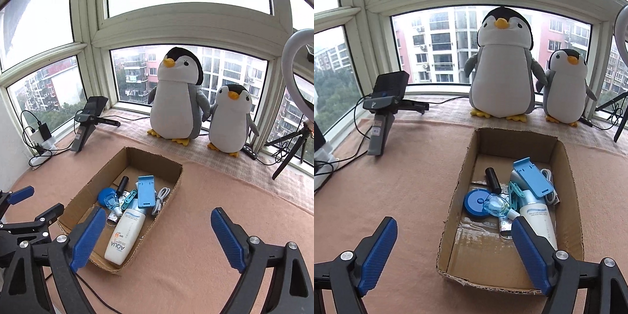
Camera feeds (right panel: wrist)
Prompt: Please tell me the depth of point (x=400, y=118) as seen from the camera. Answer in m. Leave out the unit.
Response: 0.485

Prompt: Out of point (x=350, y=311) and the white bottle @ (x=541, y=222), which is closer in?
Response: point (x=350, y=311)

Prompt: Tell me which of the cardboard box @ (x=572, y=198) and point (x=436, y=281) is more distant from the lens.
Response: cardboard box @ (x=572, y=198)

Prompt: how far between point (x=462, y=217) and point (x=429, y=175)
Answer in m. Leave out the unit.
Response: 0.108

